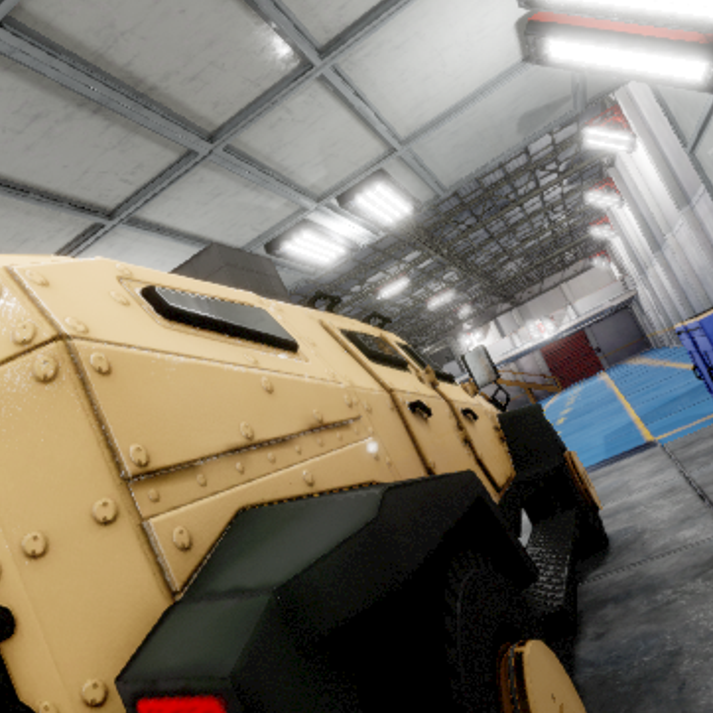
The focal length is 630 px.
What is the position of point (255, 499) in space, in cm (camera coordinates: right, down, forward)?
(-23, 32, 138)

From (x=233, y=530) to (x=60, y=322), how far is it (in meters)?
0.51

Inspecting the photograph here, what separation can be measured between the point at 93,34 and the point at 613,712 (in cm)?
417

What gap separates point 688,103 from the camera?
6747 millimetres

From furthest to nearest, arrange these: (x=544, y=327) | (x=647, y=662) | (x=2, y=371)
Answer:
(x=544, y=327), (x=647, y=662), (x=2, y=371)

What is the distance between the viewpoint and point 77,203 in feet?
16.2

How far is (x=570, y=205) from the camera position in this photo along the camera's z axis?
34347 mm

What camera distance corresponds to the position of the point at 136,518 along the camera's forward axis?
3.49 ft

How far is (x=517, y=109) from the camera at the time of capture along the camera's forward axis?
7059 mm

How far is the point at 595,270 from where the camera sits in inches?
2076

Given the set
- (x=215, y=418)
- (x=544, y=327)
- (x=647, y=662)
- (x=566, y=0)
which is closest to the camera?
(x=215, y=418)

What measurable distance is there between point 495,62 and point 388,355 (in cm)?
406

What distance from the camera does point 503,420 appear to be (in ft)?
14.6

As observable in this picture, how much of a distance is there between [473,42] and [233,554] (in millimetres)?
5328

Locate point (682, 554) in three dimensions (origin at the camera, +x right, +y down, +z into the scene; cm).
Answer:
(196, 121, 375)

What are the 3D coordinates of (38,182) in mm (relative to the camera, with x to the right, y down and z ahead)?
(-2229, -1198, 4480)

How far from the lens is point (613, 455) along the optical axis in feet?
31.2

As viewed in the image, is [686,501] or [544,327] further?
[544,327]

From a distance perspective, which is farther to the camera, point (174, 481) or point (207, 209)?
point (207, 209)

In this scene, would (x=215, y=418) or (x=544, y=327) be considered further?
(x=544, y=327)

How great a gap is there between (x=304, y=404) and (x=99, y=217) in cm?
403

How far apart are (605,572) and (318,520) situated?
352 centimetres

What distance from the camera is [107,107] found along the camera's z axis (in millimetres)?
4128
